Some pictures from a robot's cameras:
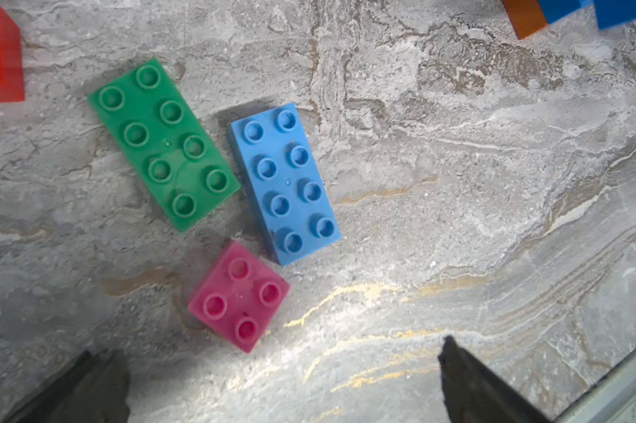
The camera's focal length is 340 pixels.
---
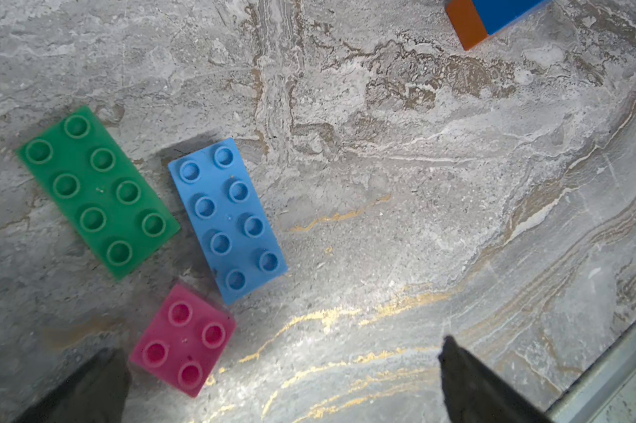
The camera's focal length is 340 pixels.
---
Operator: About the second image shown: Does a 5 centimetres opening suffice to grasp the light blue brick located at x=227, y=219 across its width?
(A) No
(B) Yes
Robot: B
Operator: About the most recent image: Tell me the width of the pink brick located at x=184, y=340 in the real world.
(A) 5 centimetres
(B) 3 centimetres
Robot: B
